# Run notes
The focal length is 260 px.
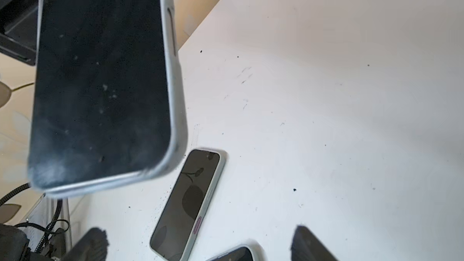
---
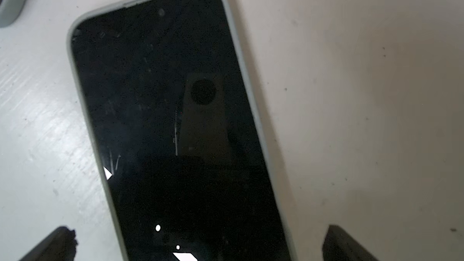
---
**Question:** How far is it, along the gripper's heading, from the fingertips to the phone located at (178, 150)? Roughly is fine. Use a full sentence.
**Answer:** Along the tool axis, the phone located at (178, 150) sits beyond the tool tip by 3 centimeters.

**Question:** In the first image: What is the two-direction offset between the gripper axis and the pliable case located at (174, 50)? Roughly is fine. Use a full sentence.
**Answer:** Lining the jaws up with the pliable case located at (174, 50) requires a translation of 1 centimeter left and 6 centimeters up.

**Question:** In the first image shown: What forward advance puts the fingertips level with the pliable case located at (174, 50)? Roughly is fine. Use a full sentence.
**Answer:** The pliable case located at (174, 50) lies ahead of the gripper tips, along the gripper axis, by 4 centimeters.

